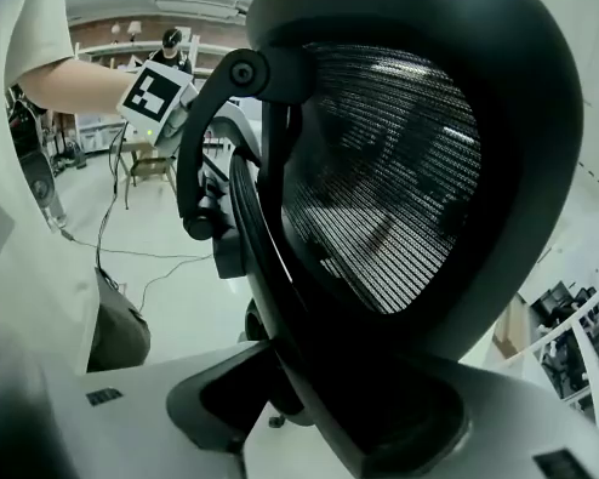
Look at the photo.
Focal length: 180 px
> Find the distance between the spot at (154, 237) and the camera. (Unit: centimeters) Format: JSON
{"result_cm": 140.0}
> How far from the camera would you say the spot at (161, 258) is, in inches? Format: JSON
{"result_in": 49.3}
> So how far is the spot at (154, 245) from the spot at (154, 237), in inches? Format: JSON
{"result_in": 4.2}
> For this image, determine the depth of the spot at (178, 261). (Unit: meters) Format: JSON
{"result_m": 1.290}
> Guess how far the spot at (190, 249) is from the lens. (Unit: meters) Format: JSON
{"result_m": 1.434}
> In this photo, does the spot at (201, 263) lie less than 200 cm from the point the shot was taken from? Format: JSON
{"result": true}
